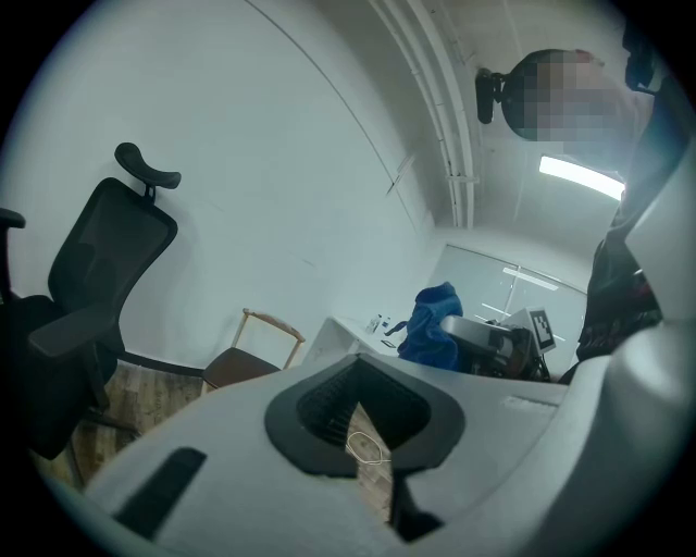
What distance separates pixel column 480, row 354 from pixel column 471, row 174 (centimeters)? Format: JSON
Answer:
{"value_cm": 205.1}
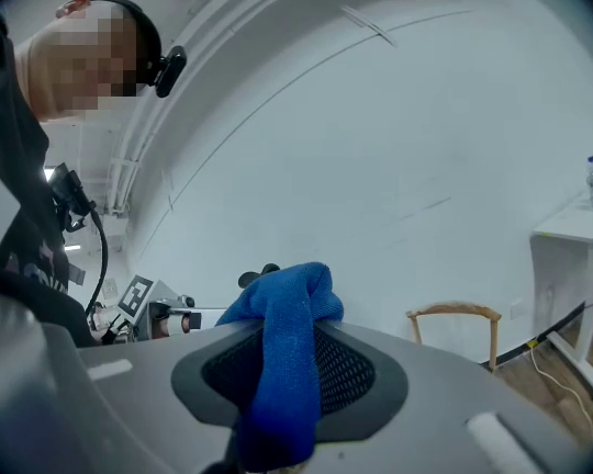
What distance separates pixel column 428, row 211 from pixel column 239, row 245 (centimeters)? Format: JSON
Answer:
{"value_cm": 119.4}
